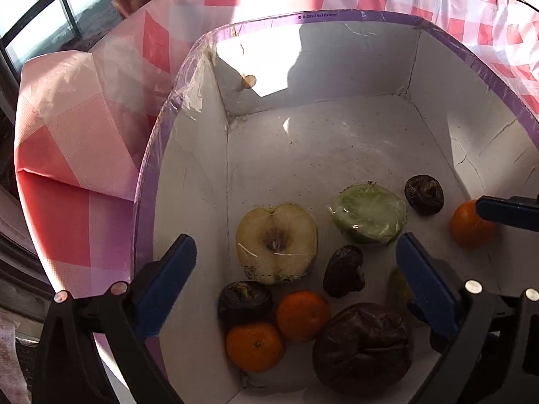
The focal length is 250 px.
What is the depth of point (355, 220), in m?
0.175
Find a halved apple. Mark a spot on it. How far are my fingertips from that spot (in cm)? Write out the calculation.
Where the fingertips would meet: at (296, 232), depth ≈ 13.1 cm
Halved apple: at (277, 241), depth ≈ 17.3 cm
Ahead = object depth - fingertip depth = 17.3 - 13.1 = 4.2 cm
Right of the fingertips ≈ -1.4 cm
Down from the fingertips ≈ 1.8 cm
Total distance = sqrt(ahead^2 + right^2 + down^2) = sqrt(4.2^2 + (-1.4)^2 + 1.8^2) = 4.8 cm
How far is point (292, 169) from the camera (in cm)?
24.7
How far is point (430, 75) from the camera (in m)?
0.235
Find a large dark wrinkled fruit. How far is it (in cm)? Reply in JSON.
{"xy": [362, 352], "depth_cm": 10.4}
